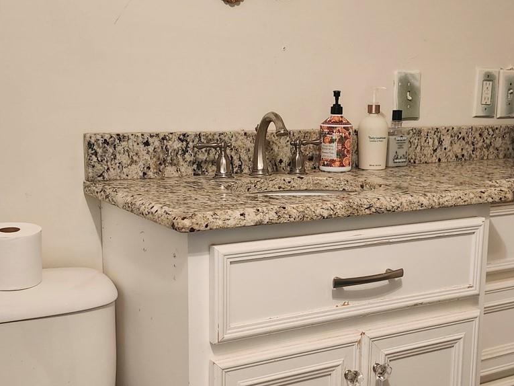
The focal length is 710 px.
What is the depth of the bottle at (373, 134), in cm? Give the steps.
Endpoints: (373, 89), (373, 170)
Real size ≈ 20.8 cm
Apparent size = 170 - 89 = 81 px
Depth = focal length * real size / apparent size = 710 * 20.8 / 81 = 182.3 cm
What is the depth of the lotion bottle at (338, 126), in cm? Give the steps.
Endpoints: (336, 90), (336, 172)
Real size ≈ 20.4 cm
Apparent size = 172 - 90 = 82 px
Depth = focal length * real size / apparent size = 710 * 20.4 / 82 = 176.6 cm
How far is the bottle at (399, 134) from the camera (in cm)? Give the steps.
Endpoints: (399, 109), (396, 167)
Real size ≈ 15.7 cm
Apparent size = sqrt((399 - 396)^2 + (167 - 109)^2) = 58 px
Depth = focal length * real size / apparent size = 710 * 15.7 / 58 = 192.2 cm
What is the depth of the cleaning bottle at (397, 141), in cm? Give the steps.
Endpoints: (400, 109), (397, 167)
Real size ≈ 15.6 cm
Apparent size = sqrt((400 - 397)^2 + (167 - 109)^2) = 58 px
Depth = focal length * real size / apparent size = 710 * 15.6 / 58 = 191.0 cm
